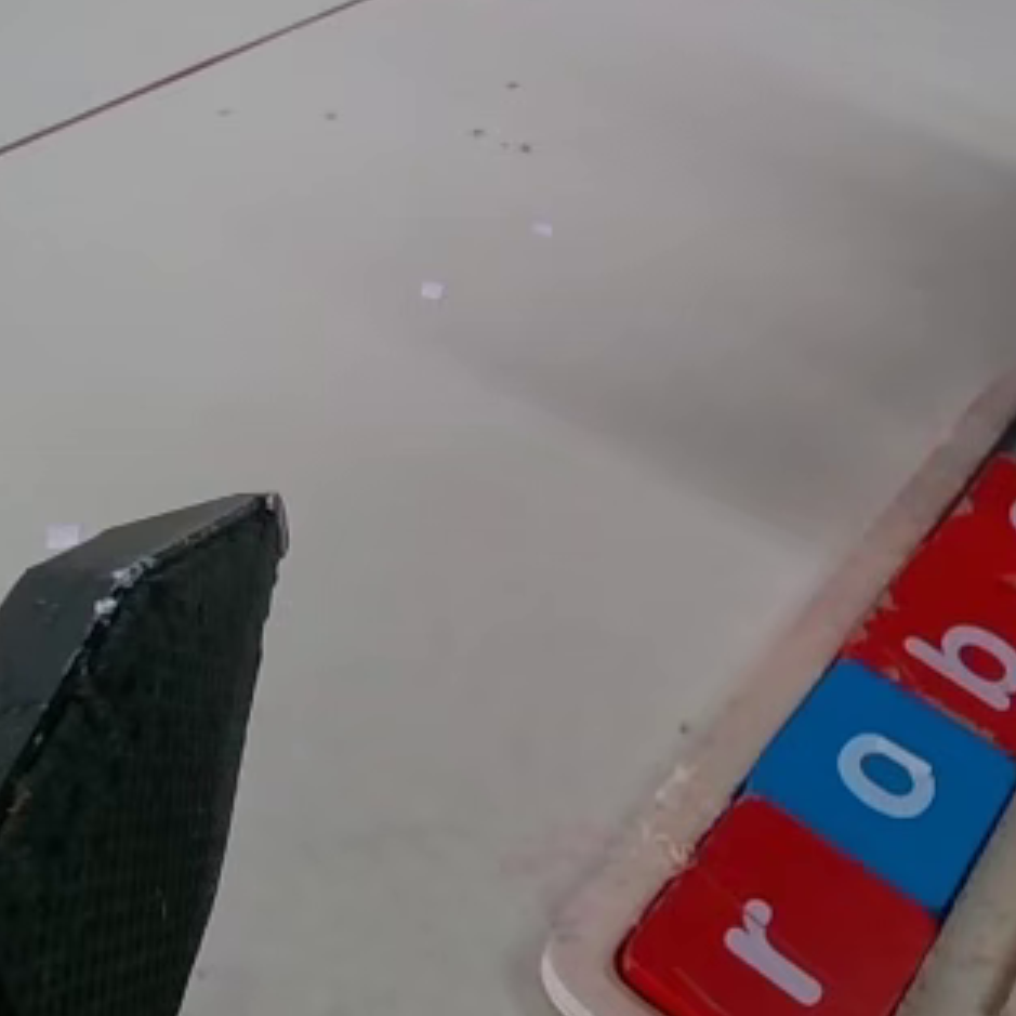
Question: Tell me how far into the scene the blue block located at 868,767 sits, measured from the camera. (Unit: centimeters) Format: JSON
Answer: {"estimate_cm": 18.2}

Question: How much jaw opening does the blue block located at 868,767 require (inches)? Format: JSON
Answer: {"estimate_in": 1.2}

